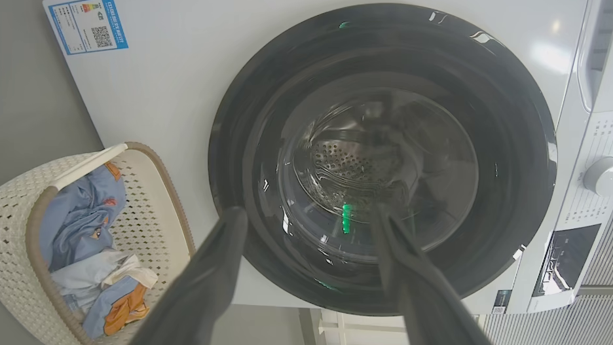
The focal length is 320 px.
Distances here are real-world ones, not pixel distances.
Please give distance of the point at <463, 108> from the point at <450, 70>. 5.8 centimetres.
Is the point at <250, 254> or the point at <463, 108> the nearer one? The point at <463, 108>.
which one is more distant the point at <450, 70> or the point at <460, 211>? The point at <460, 211>.
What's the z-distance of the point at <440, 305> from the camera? 6.5 centimetres.
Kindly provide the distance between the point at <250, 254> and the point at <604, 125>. 54.9 centimetres.
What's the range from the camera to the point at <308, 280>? 55.6 centimetres.
